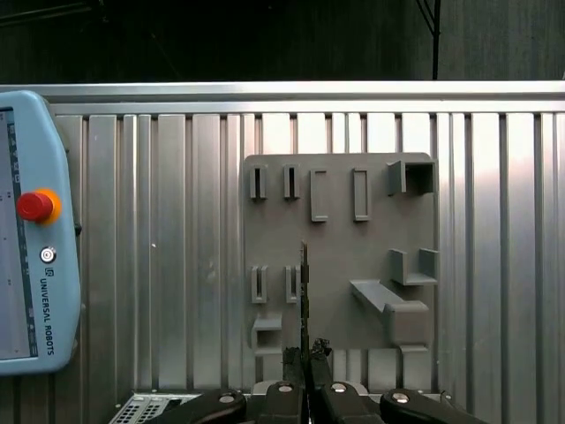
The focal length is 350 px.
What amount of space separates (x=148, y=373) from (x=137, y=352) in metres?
0.026

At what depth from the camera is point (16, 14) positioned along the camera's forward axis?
1.029 m

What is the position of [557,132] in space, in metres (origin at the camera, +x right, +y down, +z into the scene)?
(0.314, -0.096, 0.393)

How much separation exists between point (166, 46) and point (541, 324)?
1.270m

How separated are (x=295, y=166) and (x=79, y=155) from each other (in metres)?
0.244

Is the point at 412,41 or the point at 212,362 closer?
the point at 212,362

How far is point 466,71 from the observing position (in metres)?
1.194

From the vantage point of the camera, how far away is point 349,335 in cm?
38.8

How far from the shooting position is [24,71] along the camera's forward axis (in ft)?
3.905

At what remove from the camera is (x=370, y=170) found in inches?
14.80

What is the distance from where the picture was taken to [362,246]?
38.5 centimetres

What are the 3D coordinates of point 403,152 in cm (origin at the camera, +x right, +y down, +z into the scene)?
(13.5, -7.1, 38.7)

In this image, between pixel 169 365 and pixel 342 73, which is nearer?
pixel 169 365

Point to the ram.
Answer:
(304, 291)

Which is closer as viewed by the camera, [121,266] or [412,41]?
[121,266]

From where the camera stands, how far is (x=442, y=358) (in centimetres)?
39.2

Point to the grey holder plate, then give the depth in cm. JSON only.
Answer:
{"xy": [341, 256], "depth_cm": 38.6}

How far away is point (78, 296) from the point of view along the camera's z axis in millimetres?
359

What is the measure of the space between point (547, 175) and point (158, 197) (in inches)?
17.37

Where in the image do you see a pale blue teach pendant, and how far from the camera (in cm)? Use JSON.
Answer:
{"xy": [32, 238], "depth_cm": 35.4}
